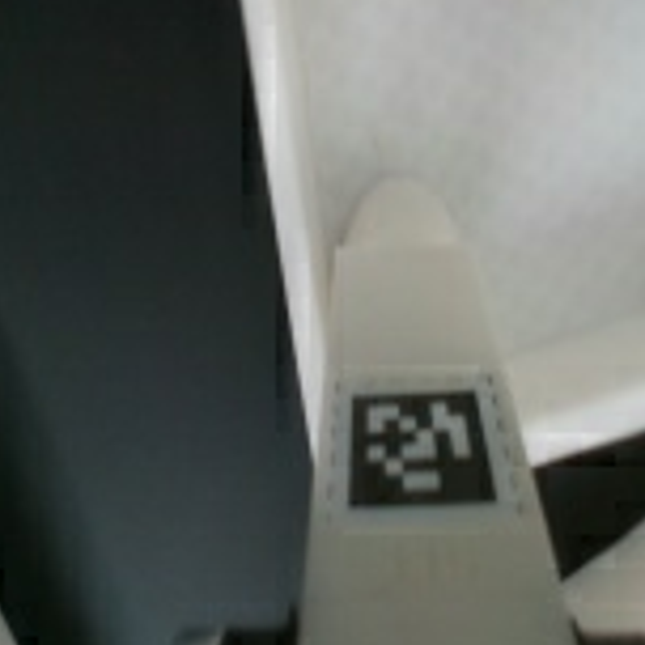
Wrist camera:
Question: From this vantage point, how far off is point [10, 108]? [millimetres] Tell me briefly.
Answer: Looking through the camera, point [10, 108] is about 184 millimetres away.

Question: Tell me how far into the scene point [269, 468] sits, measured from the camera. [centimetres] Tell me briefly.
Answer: The distance from the camera to point [269, 468] is 19.9 centimetres.

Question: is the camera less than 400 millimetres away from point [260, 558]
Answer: Yes

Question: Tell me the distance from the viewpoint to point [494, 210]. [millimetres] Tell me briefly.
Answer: The distance between the lens and point [494, 210] is 177 millimetres.

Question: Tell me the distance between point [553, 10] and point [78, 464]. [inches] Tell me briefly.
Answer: From point [553, 10] to point [78, 464] it is 5.9 inches.

